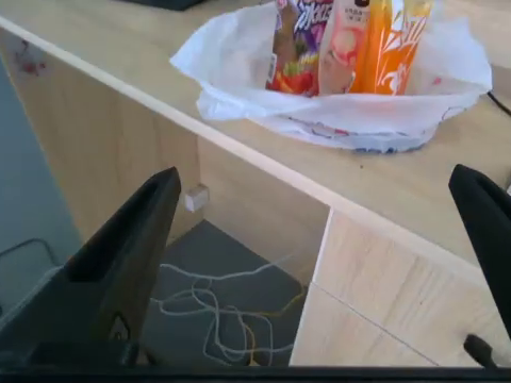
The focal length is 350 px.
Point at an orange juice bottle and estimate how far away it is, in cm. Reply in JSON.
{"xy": [398, 16], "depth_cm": 33.0}
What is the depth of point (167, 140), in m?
1.191
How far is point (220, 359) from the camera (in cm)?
117.4
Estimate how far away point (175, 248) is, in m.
1.434
